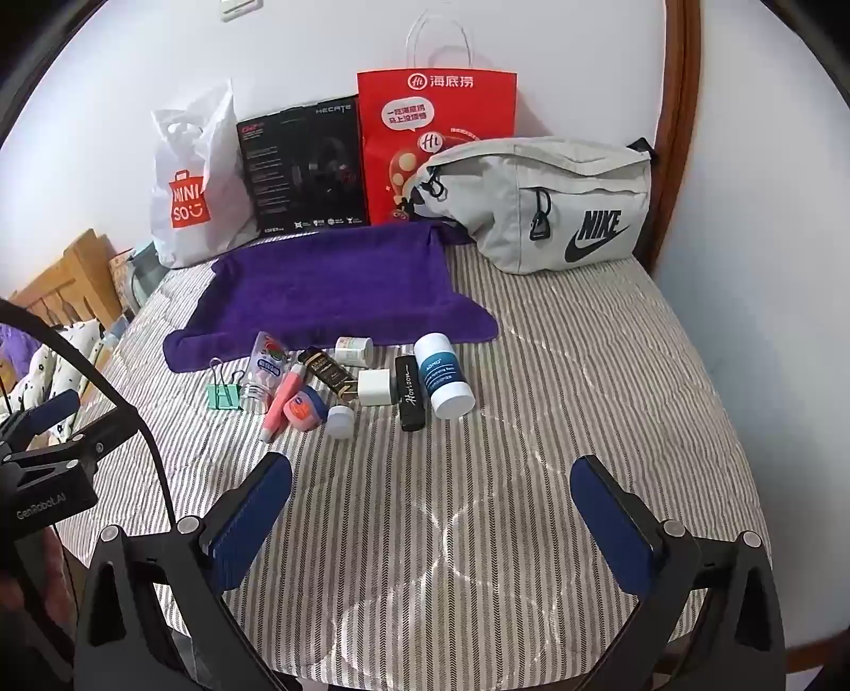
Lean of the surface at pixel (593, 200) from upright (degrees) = 45
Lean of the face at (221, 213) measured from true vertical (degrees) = 11
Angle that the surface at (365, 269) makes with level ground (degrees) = 2
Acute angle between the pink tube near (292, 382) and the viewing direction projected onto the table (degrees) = 16
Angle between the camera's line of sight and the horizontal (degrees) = 46
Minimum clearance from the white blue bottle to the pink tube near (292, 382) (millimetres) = 114
